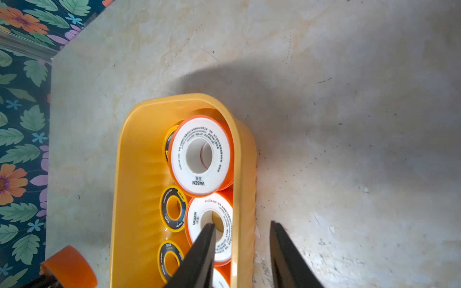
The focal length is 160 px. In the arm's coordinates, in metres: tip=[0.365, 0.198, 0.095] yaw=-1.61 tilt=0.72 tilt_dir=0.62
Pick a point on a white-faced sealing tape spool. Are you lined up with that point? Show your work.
White-faced sealing tape spool: pixel (202, 145)
Spot straight below the gripper: (275, 199)
Gap right in the picture ≈ -0.058 m
Gap up in the picture ≈ 0.052 m
Picture right, in the arm's axes = (cos(yaw), sin(yaw)) = (cos(-1.61), sin(-1.61)) = (-0.039, -0.999)
Picture up, in the arm's axes = (-sin(yaw), cos(yaw)) = (0.999, -0.039)
Move = gap right * picture right + gap up * picture up = -0.058 * (-0.039, -0.999) + 0.052 * (0.999, -0.039) = (0.054, 0.056) m
Target = tip + move = (0.365, 0.198) + (0.054, 0.056) = (0.419, 0.254) m
Length of the move = sqrt(0.054^2 + 0.056^2) = 0.078 m
Lined up (within 0.02 m)? 0.078 >= 0.02, so no
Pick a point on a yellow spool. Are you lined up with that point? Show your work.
Yellow spool: pixel (173, 249)
Spot straight below the gripper: (275, 199)
Gap right in the picture ≈ -0.121 m
Gap up in the picture ≈ -0.067 m
Picture right, in the arm's axes = (cos(yaw), sin(yaw)) = (cos(-1.61), sin(-1.61)) = (-0.039, -0.999)
Picture up, in the arm's axes = (-sin(yaw), cos(yaw)) = (0.999, -0.039)
Move = gap right * picture right + gap up * picture up = -0.121 * (-0.039, -0.999) + (-0.067) * (0.999, -0.039) = (-0.062, 0.123) m
Target = tip + move = (0.365, 0.198) + (-0.062, 0.123) = (0.303, 0.321) m
Length of the move = sqrt((-0.062)^2 + 0.123^2) = 0.138 m
Lined up (within 0.02 m)? 0.138 >= 0.02, so no
